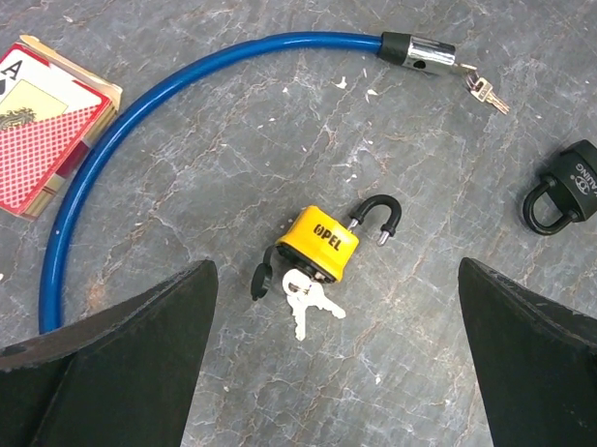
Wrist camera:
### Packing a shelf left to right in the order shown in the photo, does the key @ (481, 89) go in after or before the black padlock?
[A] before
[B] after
A

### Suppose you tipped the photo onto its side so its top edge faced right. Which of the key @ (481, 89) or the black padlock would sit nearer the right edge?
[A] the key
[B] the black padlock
A

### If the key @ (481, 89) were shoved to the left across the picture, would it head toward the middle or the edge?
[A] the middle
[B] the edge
A

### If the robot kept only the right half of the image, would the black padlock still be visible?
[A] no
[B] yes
B

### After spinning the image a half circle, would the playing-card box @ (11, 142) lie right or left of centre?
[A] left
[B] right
B

